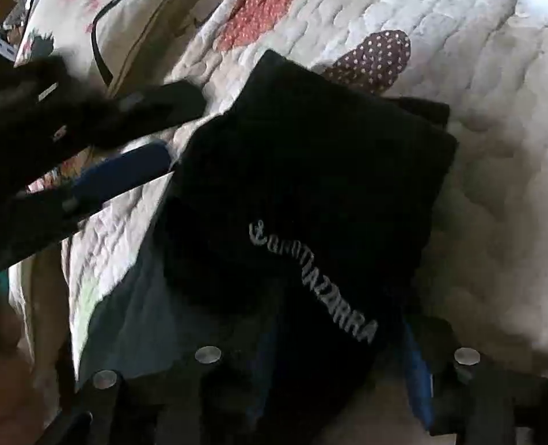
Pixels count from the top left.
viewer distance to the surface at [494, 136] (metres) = 0.112
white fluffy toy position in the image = no white fluffy toy in view
